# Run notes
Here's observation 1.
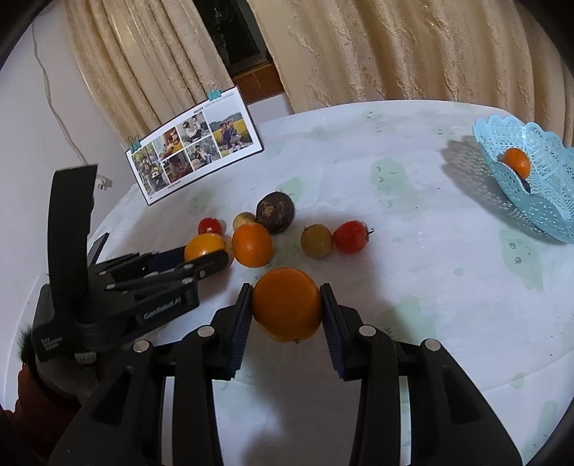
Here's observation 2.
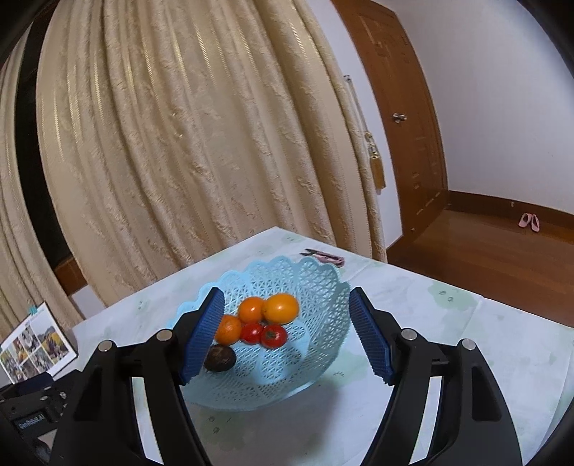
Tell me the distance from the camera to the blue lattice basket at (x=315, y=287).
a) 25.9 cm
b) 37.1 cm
a) 25.9 cm
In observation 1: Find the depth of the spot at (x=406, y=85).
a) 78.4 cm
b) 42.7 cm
b) 42.7 cm
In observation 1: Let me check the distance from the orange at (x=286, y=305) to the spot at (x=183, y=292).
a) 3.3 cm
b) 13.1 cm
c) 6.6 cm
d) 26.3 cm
c) 6.6 cm
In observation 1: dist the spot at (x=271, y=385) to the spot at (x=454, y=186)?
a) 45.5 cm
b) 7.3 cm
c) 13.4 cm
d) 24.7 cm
d) 24.7 cm
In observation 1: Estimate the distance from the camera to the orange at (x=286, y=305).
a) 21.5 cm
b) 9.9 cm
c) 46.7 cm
b) 9.9 cm
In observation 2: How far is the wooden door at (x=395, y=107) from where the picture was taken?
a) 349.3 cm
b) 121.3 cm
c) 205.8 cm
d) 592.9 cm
b) 121.3 cm
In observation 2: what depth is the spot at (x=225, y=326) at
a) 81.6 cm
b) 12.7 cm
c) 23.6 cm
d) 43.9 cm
c) 23.6 cm
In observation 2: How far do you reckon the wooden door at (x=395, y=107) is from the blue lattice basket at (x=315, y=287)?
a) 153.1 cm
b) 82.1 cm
a) 153.1 cm
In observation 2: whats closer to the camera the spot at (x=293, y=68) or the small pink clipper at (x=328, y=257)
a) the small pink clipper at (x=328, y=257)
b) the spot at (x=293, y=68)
a) the small pink clipper at (x=328, y=257)
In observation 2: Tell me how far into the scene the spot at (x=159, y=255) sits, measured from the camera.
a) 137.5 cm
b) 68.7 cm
b) 68.7 cm
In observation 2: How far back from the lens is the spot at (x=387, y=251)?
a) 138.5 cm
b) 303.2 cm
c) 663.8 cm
a) 138.5 cm
